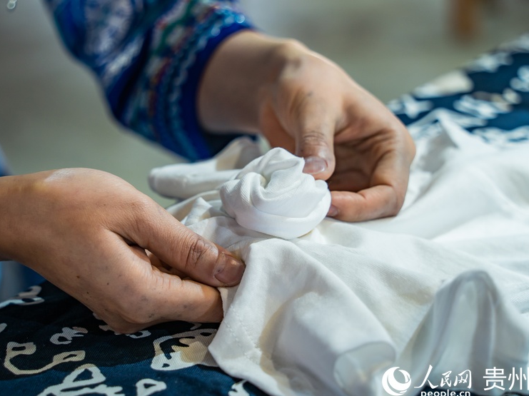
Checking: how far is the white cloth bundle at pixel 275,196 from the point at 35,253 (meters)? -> 0.13 m
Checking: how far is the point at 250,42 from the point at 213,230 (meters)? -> 0.23 m
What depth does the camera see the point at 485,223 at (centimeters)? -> 53 cm
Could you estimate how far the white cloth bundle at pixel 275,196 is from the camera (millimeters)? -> 457 mm
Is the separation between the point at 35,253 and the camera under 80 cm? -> yep
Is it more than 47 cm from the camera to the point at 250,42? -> yep
